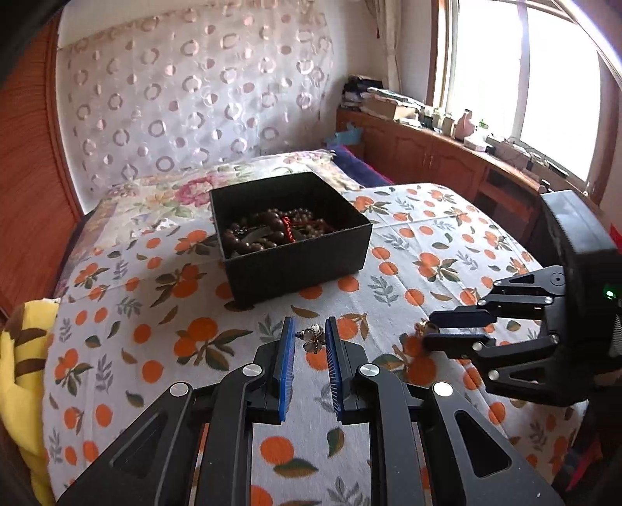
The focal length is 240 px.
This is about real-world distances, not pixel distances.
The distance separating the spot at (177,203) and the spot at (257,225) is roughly 2.7 feet.
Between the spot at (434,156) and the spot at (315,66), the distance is 4.3 feet.
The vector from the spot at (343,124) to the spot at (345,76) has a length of 1.7 feet.
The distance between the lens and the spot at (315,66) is 5.1 feet.
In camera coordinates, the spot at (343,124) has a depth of 6.3 feet.
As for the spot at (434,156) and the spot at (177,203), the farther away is the spot at (434,156).
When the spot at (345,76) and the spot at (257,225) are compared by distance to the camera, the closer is the spot at (257,225).
